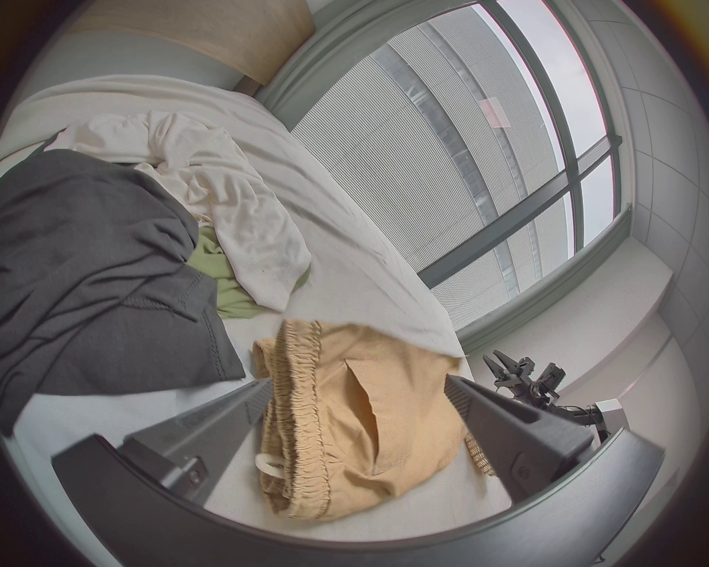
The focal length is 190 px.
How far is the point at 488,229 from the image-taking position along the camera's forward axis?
122.2 cm

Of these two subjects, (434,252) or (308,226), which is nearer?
(308,226)

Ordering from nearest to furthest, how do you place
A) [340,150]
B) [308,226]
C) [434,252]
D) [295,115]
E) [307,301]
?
[307,301]
[308,226]
[295,115]
[340,150]
[434,252]

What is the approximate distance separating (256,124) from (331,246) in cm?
51.0

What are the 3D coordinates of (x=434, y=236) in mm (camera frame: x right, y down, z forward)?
(564, -334, 1262)

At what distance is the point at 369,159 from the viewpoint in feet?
3.16

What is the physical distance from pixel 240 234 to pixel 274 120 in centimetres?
87.4

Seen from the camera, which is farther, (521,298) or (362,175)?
(521,298)

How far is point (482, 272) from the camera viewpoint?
1339mm

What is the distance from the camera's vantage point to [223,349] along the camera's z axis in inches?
4.65

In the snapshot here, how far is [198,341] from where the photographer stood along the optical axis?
0.340 ft

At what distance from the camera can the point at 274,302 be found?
8.11 inches

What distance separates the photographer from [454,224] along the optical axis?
1.21m

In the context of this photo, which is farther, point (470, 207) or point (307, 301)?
point (470, 207)

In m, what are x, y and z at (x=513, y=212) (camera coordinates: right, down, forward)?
(1.184, -0.536, 1.116)

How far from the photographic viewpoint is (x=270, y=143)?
0.47 meters

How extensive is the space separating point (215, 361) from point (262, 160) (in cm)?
43.5

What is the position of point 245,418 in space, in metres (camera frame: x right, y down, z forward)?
(-0.047, 0.058, 0.065)

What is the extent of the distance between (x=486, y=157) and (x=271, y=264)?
1411 millimetres

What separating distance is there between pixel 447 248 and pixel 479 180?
52.4 centimetres

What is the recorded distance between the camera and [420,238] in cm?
127.0

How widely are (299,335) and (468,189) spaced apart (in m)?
1.37

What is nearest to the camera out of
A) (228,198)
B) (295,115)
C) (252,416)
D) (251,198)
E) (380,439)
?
(252,416)
